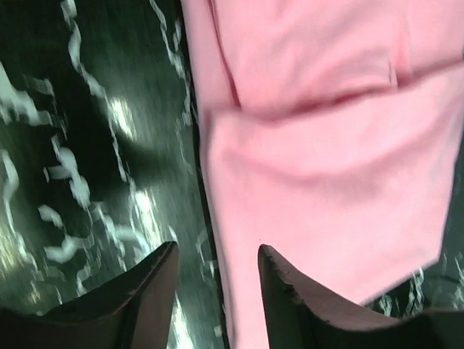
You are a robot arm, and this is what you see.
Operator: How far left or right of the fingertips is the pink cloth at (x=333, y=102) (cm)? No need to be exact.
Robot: Right by 7 cm
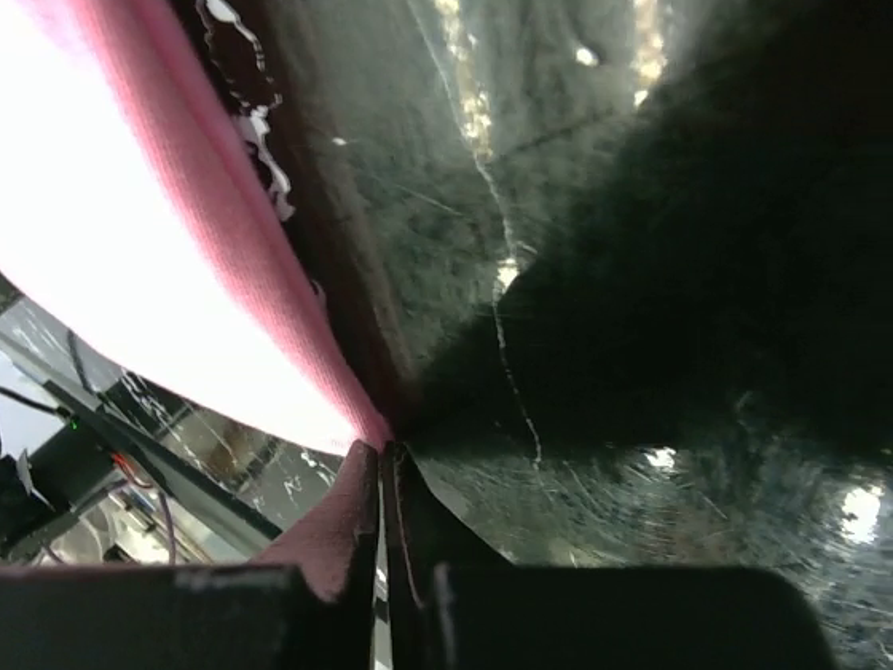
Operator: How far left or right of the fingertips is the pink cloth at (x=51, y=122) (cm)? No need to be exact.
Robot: Left by 6 cm
